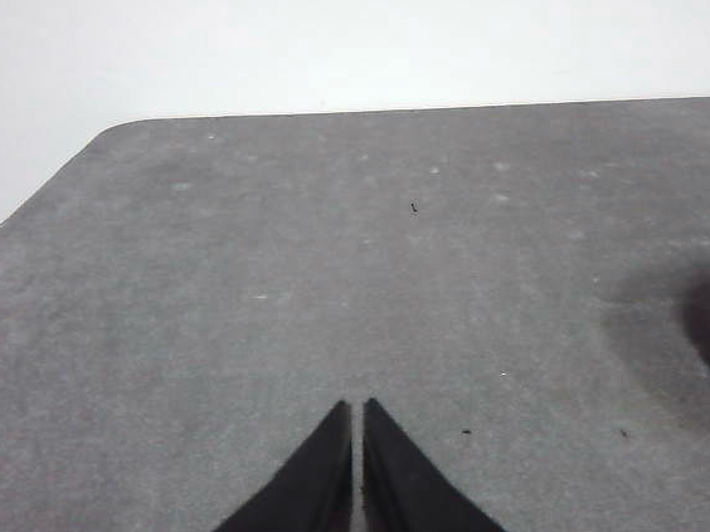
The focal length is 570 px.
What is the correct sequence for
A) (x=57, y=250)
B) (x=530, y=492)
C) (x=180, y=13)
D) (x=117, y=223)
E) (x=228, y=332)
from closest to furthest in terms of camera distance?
(x=530, y=492), (x=228, y=332), (x=57, y=250), (x=117, y=223), (x=180, y=13)

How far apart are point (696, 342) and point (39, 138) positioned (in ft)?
2.367

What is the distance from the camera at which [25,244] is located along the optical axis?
1.468 feet

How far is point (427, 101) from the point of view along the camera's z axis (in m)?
0.707

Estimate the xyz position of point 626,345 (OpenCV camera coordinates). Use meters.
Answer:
(0.152, 0.045, 0.320)

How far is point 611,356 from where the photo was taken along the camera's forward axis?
31.2 cm

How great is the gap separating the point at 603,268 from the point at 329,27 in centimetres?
43.5

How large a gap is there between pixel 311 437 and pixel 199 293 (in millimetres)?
293

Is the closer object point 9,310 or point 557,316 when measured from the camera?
point 557,316

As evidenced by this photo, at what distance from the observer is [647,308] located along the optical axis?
1.142ft

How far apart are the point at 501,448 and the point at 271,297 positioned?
7.00 inches

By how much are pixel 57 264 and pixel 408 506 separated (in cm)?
40.8

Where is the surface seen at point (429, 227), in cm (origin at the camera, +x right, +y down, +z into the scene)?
(5.9, -3.1, 45.0)

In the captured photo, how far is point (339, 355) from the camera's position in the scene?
321 millimetres

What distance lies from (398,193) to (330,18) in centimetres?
27.2

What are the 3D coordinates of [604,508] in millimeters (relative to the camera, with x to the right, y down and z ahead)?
(102, 100, 233)

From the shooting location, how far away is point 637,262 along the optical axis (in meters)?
0.395

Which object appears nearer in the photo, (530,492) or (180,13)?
(530,492)

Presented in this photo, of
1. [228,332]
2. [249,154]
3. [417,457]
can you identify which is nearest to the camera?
[417,457]

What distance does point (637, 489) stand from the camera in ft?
0.787

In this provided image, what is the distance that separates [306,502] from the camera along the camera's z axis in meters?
0.081

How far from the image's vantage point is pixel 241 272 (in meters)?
0.402

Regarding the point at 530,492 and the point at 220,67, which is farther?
the point at 220,67
